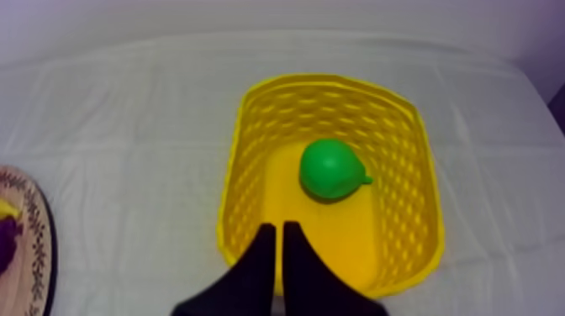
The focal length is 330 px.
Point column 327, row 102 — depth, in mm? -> 348 mm
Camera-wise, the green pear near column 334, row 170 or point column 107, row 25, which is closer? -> The green pear near column 334, row 170
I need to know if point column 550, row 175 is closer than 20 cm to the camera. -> No
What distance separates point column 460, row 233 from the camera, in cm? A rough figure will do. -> 35 cm
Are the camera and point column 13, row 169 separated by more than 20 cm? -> Yes
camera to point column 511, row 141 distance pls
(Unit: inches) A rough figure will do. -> 18 in
